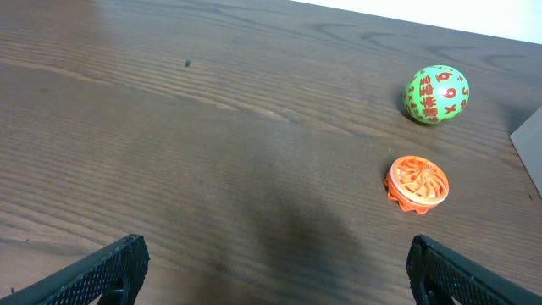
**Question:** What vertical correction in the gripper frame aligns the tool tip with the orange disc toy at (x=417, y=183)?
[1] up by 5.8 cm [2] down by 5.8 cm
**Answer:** 2

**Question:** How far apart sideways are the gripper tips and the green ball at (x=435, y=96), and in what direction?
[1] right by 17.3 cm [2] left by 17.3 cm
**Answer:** 1

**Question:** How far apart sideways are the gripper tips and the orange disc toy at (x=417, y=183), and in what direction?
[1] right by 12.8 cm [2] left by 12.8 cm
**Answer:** 1

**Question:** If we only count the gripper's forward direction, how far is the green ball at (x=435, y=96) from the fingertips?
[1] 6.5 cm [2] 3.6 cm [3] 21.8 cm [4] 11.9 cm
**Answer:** 3

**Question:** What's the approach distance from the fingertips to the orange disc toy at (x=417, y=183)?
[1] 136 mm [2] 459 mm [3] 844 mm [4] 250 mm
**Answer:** 1

